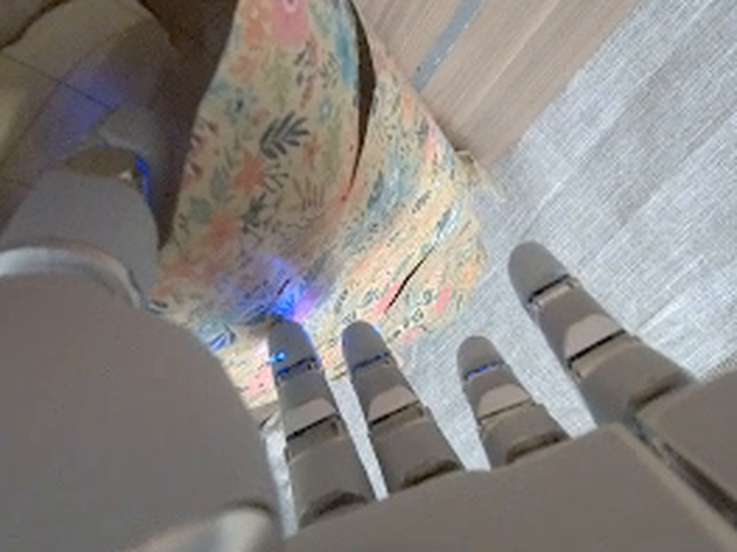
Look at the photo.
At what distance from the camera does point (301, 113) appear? 5.3 inches
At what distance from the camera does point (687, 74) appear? 18.3 inches
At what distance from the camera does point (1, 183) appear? 5.5 inches
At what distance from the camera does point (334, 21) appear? 5.7 inches
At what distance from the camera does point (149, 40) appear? 5.4 inches
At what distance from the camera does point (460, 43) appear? 11.4 inches
